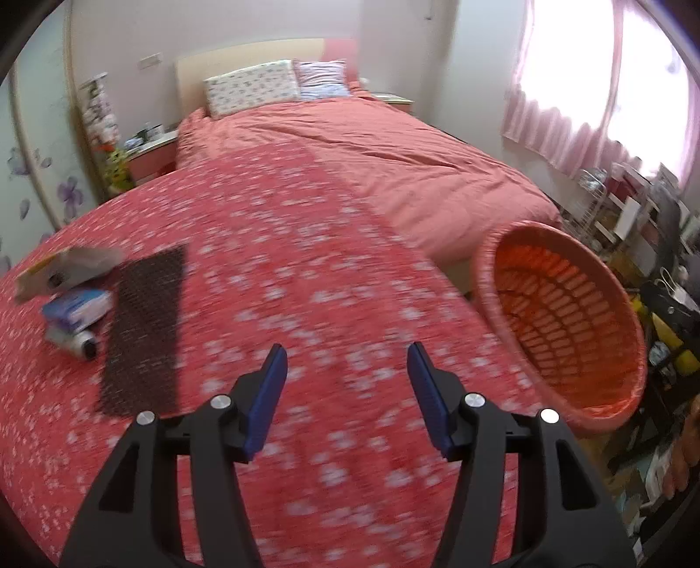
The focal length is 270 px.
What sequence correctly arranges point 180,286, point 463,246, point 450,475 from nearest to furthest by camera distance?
point 450,475 < point 180,286 < point 463,246

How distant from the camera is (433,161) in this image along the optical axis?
3.139 ft

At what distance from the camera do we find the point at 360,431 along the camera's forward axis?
12.9 cm

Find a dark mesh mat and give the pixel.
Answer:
[145,327]

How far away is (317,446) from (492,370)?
0.394ft

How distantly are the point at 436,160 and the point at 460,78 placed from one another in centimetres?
201.9

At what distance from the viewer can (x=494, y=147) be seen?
2036 mm

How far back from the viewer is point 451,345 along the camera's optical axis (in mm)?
167

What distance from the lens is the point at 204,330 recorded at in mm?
163

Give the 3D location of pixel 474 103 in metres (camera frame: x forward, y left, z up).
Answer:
(1.970, -1.238, 1.789)

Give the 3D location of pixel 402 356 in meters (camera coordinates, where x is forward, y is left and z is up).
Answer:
(0.160, -0.033, -0.044)

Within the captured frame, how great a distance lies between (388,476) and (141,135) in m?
2.239

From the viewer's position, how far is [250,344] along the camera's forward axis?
16.0cm

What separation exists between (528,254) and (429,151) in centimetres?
89.5

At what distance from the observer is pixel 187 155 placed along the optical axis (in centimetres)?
101.8

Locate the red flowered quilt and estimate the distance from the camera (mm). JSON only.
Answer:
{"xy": [285, 271], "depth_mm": 203}

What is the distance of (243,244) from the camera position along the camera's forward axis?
0.727ft

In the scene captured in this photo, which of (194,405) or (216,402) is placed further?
(194,405)

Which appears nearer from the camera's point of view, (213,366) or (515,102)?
(213,366)
